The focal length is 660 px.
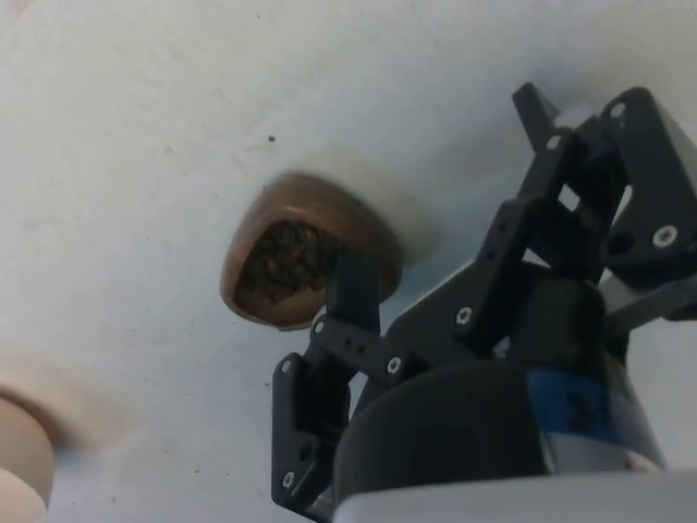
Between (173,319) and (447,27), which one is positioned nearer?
(447,27)

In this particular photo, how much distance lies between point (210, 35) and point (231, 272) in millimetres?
105

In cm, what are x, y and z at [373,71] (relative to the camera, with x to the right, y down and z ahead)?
(0.9, -7.6, 25.2)

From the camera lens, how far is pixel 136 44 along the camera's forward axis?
0.256 metres

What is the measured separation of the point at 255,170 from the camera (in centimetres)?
29.3

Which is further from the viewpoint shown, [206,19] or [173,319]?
[173,319]

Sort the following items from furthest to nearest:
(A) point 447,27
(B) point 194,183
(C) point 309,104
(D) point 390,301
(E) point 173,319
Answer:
1. (E) point 173,319
2. (D) point 390,301
3. (B) point 194,183
4. (C) point 309,104
5. (A) point 447,27

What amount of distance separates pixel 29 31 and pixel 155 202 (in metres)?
0.088

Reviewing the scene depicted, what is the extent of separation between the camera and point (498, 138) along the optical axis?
0.872 ft

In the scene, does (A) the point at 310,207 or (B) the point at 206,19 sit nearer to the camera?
(B) the point at 206,19

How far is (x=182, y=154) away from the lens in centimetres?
29.2

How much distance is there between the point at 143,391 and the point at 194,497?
0.483ft

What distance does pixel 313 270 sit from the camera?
1.021ft

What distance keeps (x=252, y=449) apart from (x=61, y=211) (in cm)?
22.4

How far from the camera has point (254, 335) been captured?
1.237 ft

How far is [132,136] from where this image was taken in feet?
0.945

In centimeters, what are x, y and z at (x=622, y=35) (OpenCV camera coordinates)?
(9.4, -8.2, 23.0)

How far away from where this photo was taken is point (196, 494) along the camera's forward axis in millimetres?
535

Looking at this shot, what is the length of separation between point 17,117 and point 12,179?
3.8cm

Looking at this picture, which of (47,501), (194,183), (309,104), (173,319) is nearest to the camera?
(309,104)

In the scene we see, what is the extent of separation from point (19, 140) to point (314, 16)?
0.150 metres

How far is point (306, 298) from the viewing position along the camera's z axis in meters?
0.324

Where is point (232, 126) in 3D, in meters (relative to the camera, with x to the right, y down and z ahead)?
(-0.049, -0.061, 0.278)
